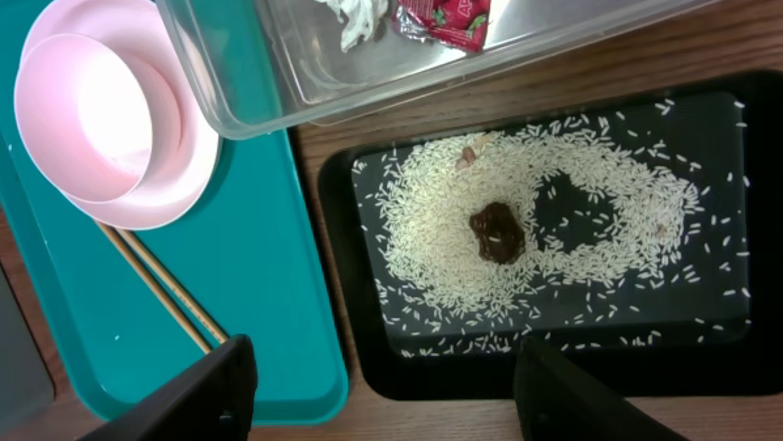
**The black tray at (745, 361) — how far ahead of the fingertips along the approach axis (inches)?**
approximately 5.3 in

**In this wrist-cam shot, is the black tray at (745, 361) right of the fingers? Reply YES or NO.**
YES

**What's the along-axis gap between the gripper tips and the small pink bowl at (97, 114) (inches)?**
approximately 10.8 in

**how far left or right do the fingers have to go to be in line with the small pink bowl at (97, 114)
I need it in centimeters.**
left by 23.8 cm

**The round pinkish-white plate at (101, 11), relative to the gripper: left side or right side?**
left

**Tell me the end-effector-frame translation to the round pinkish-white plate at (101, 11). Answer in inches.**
left by 8.6 in, up by 2.8 in and forward by 11.0 in

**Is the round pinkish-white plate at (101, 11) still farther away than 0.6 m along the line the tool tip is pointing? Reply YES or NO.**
NO

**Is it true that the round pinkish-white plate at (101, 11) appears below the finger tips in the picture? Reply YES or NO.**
NO

